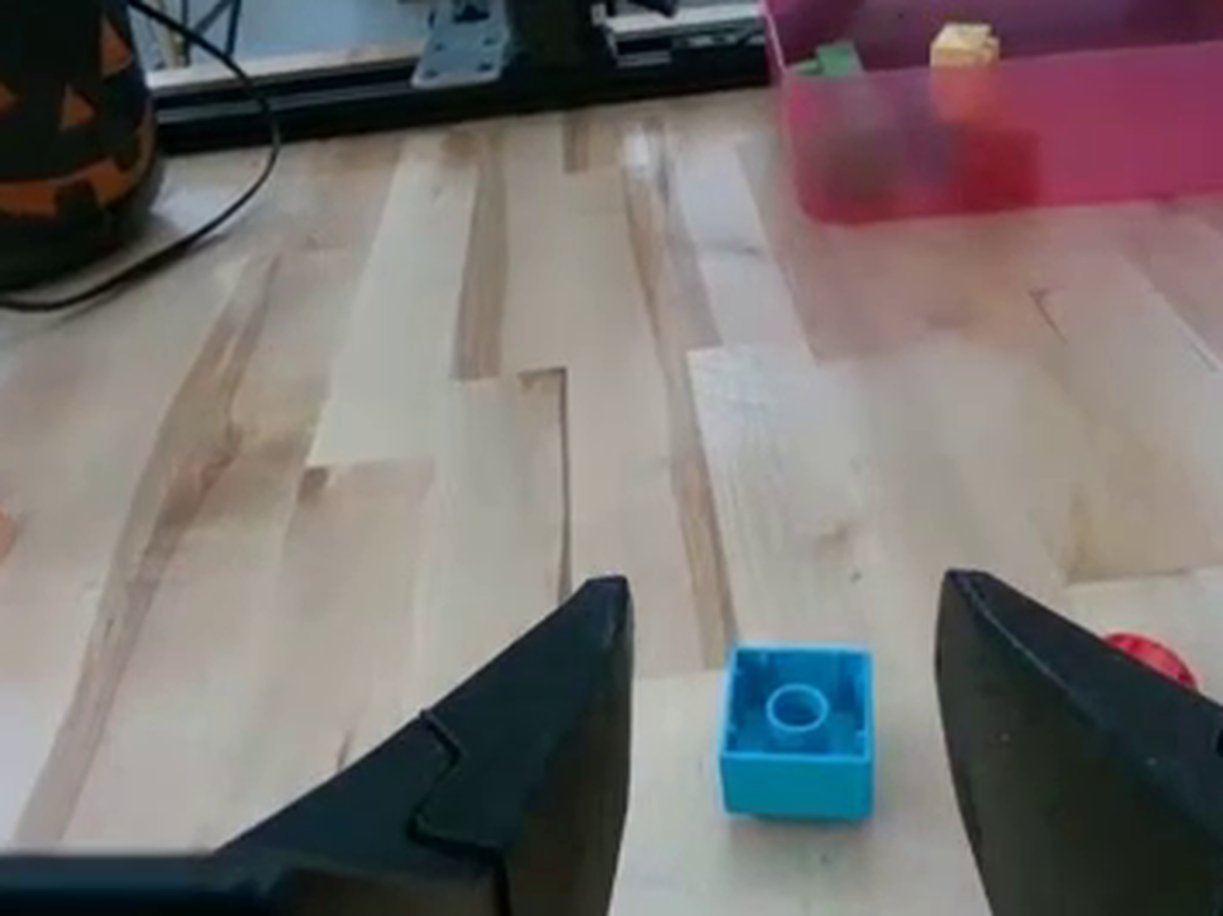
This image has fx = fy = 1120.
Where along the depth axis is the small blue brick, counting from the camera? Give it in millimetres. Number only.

245

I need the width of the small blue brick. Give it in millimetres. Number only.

31

